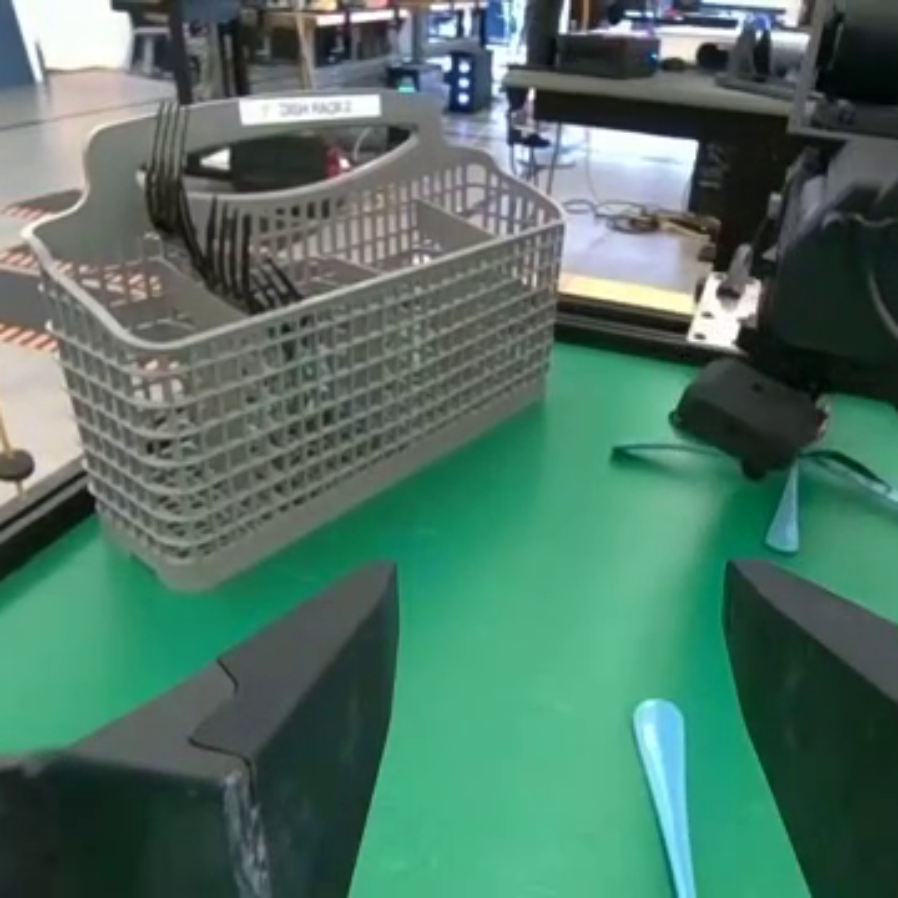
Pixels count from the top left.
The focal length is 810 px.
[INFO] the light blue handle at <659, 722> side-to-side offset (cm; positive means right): 5.5
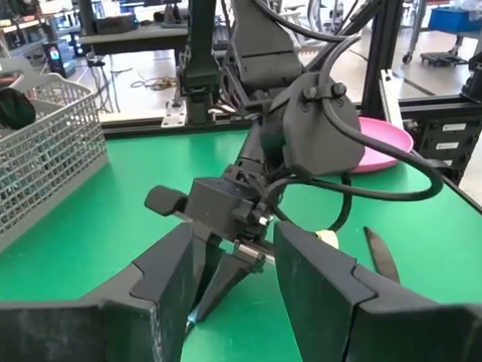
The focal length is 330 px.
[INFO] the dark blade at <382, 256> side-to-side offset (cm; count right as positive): 17.6
